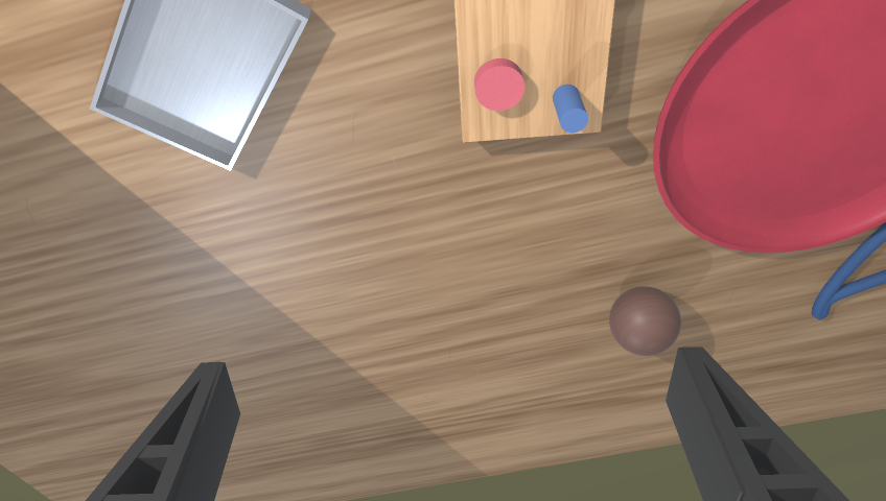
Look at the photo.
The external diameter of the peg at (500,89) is 0.8 inches.
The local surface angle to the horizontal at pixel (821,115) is 0 degrees.
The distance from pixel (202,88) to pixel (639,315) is 9.1 inches.
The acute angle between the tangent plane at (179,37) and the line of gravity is 90 degrees.
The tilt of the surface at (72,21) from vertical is 90 degrees.
